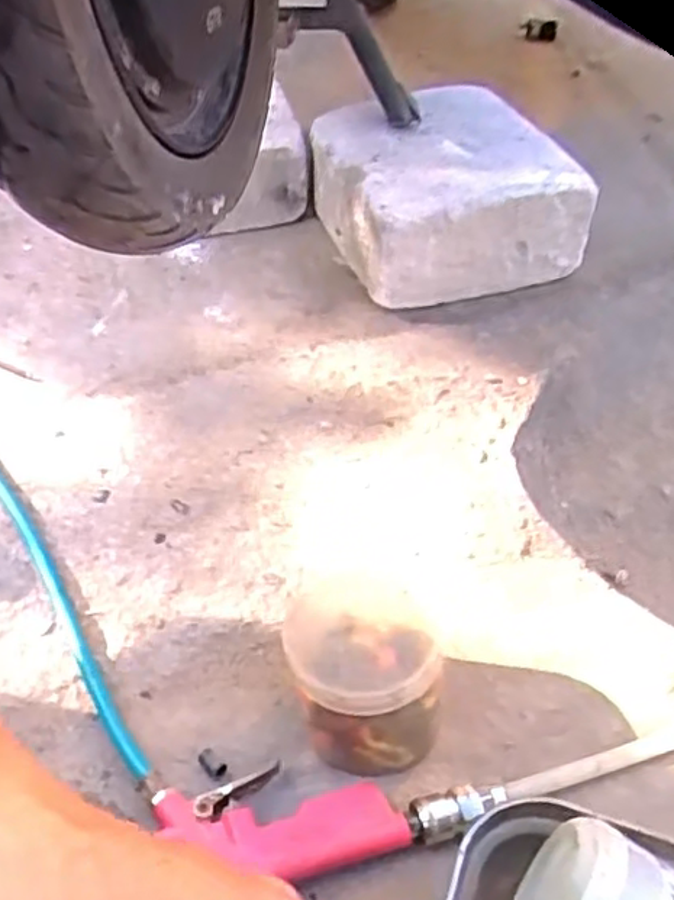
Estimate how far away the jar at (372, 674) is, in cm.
45.8
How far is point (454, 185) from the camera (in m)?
0.747
